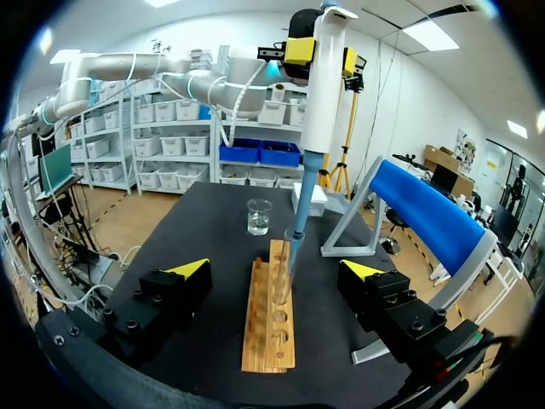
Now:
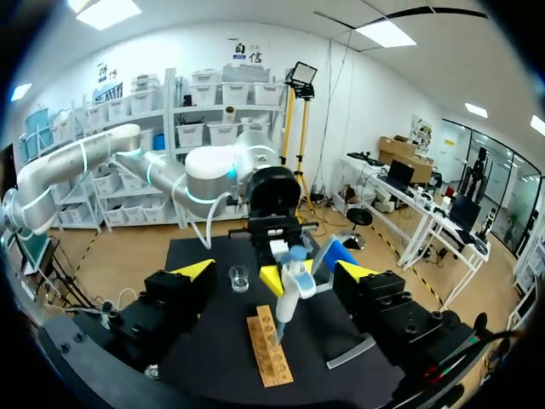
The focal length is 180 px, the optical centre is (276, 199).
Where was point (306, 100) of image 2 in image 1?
[356, 91]
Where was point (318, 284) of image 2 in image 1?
[355, 246]
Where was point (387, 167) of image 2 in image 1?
[430, 173]
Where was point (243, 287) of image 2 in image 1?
[261, 230]
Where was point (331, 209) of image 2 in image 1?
[370, 211]
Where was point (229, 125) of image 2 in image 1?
[278, 103]
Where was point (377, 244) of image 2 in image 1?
[412, 254]
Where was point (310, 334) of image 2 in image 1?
[337, 303]
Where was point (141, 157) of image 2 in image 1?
[186, 75]
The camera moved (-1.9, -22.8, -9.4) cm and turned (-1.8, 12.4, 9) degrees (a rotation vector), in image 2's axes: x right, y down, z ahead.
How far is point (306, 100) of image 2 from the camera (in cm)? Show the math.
In image 1: (356, 91)
Lens distortion: too large to triangulate
Depth ≈ 177.2 cm
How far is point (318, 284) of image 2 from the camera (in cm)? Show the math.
In image 1: (355, 246)
Lens distortion: too large to triangulate
Depth ≈ 61.4 cm
